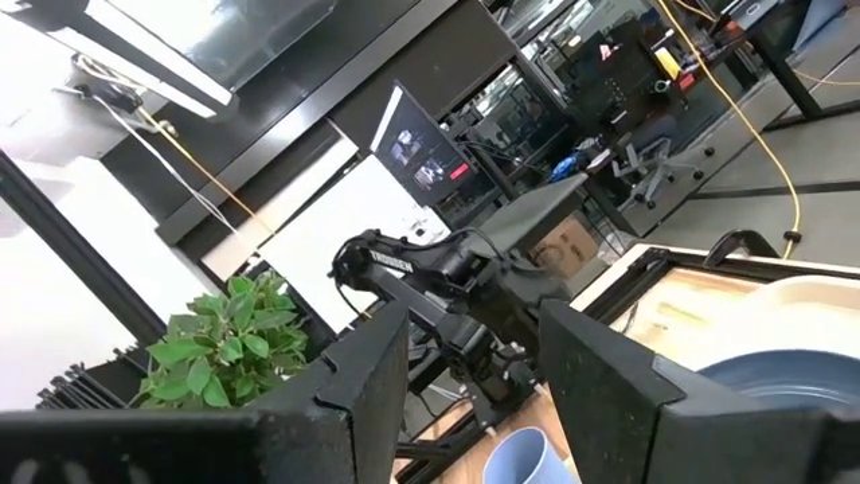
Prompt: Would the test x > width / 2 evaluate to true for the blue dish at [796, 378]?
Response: yes

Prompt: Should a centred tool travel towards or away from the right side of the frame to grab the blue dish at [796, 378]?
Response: towards

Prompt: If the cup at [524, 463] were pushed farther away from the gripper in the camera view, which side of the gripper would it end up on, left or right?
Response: right

